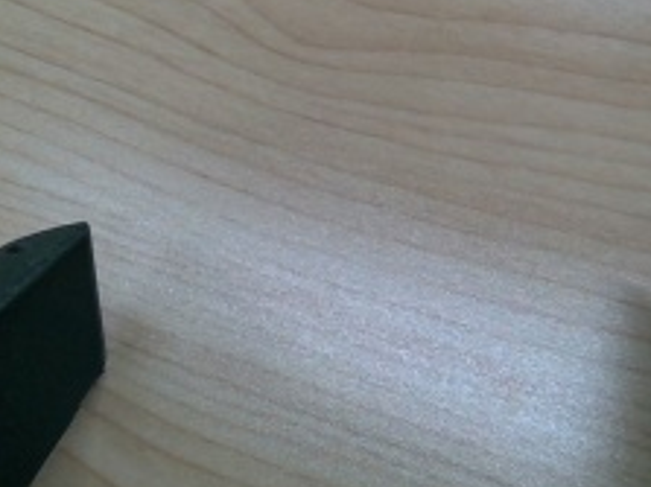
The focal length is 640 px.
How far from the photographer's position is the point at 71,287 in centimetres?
8.2

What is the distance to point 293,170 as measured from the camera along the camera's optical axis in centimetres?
12.3

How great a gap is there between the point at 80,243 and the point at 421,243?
0.060 metres

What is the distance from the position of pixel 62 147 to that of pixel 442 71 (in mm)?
79

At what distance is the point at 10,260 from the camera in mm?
77

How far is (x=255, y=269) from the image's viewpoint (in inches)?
4.58

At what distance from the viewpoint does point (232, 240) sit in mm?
118

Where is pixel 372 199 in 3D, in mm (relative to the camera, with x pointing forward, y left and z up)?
(121, -9, 8)

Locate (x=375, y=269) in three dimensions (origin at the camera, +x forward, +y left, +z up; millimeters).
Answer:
(116, -9, -5)

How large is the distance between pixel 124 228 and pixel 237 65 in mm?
42

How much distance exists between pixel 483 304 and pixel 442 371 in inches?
0.56

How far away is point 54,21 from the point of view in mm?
138

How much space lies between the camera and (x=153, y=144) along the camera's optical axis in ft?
0.414

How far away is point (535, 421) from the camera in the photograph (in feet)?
0.346

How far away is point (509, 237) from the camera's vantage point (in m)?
0.117

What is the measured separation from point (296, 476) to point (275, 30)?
9.0 centimetres

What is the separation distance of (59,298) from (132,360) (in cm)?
3.4

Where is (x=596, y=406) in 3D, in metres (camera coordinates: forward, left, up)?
(0.106, -0.045, -0.027)
